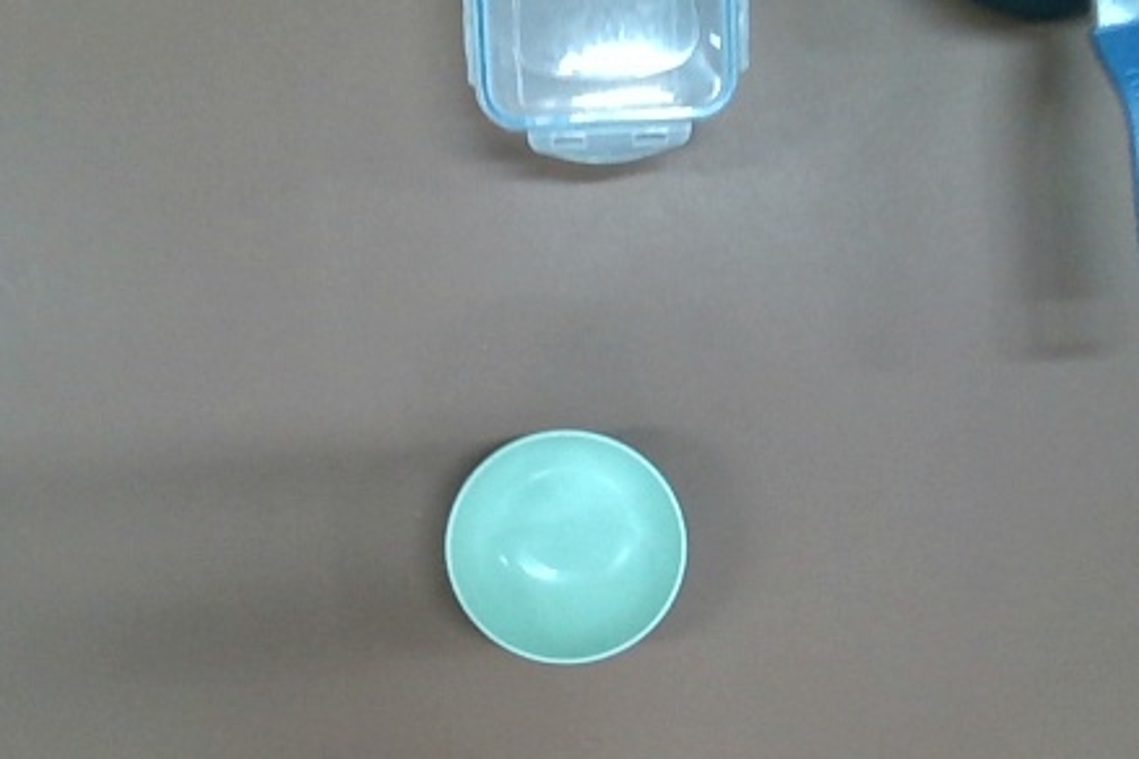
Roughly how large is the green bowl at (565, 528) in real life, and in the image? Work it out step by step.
Actual span ≈ 13.7 cm
Edge pixels: (445, 548), (685, 548)
Span in the image = 685 − 445 = 240 px
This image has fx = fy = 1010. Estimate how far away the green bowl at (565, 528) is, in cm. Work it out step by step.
Depth = focal length × actual span ÷ span in the image = 1010 × 13.7 ÷ 240 = 57.7 cm
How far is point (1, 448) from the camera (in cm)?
59.4
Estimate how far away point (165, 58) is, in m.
0.551
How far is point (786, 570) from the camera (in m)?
0.602
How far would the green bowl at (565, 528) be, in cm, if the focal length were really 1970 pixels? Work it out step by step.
Depth = focal length × actual span ÷ span in the image = 1970 × 13.7 ÷ 240 = 112.5 cm
